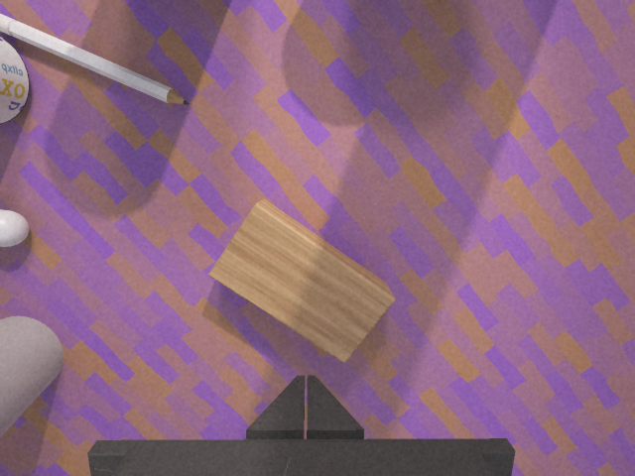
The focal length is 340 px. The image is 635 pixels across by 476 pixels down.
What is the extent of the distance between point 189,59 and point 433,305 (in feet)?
0.740

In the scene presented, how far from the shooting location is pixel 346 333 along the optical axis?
0.208m

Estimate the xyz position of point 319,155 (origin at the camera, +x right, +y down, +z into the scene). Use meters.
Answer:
(0.002, -0.053, 0.219)

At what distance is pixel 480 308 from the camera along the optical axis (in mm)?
240

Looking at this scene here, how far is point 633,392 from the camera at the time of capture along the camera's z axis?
0.253 m

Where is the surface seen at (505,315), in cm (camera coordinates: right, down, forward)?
(13.3, 5.5, 24.1)

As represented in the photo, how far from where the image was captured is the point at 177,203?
225 mm

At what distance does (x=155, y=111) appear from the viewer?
0.214 meters

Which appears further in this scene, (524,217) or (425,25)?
(524,217)

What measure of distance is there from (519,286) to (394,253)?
0.091m

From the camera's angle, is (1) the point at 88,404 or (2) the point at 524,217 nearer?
(2) the point at 524,217

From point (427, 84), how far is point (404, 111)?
21 millimetres

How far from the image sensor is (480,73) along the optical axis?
0.210 meters

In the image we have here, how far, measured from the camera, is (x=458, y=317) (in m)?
0.241

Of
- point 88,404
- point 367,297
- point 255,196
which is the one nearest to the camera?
point 367,297

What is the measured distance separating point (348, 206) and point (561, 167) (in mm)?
139

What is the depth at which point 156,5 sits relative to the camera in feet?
0.663
